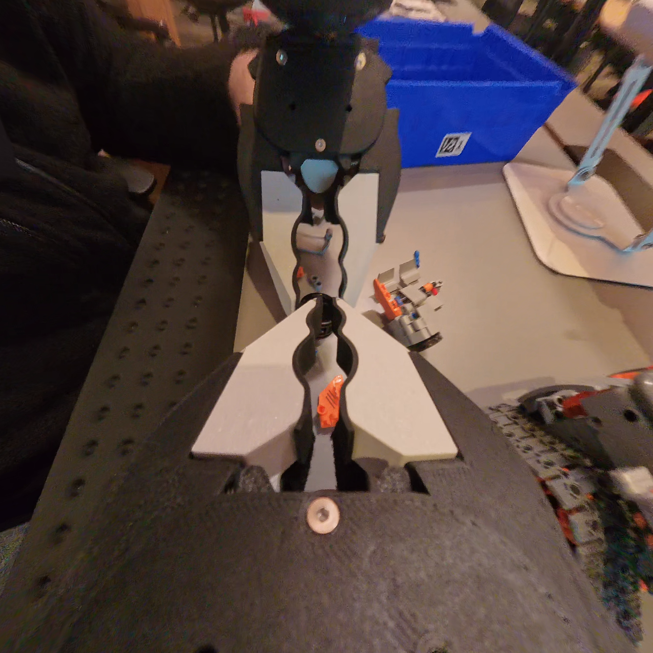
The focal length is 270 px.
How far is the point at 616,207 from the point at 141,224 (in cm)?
60.9

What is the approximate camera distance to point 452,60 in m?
0.461

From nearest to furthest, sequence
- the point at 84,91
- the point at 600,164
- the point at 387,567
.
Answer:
1. the point at 387,567
2. the point at 84,91
3. the point at 600,164

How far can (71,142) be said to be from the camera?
195mm

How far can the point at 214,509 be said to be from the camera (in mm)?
50

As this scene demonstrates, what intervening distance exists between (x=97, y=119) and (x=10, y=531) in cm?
37.5

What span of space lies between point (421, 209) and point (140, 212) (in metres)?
0.319

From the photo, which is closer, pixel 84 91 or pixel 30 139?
pixel 30 139

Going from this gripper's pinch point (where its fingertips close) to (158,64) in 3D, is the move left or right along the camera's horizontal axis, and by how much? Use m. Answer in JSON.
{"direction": "left", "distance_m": 0.145}

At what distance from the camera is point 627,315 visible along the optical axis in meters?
0.297

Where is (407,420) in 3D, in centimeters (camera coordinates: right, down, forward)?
(2.1, 2.5, 7.2)

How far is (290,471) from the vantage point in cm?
19.2

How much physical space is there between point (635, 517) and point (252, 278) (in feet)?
0.938

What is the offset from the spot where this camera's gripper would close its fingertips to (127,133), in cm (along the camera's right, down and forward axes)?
(-19.4, -17.3, 11.4)

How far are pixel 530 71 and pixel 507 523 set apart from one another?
1.932 ft

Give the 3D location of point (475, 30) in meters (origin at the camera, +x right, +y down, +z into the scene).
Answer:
(0.459, -0.915, 0.845)

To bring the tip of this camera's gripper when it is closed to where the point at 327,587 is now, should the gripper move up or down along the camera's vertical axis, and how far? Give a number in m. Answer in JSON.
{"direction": "down", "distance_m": 0.054}

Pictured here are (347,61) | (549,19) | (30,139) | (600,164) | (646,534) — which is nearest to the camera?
(646,534)

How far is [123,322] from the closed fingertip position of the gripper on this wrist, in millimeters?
171

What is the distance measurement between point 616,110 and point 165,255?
1.750 ft

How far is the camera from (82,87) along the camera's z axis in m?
0.230

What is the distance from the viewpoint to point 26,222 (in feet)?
0.485

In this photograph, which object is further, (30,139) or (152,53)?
(152,53)

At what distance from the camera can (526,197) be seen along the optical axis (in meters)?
0.383

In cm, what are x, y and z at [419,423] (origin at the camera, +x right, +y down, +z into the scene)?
(2.4, 2.5, 7.1)

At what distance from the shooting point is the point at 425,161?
394 mm

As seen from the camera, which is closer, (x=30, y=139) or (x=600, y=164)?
(x=30, y=139)
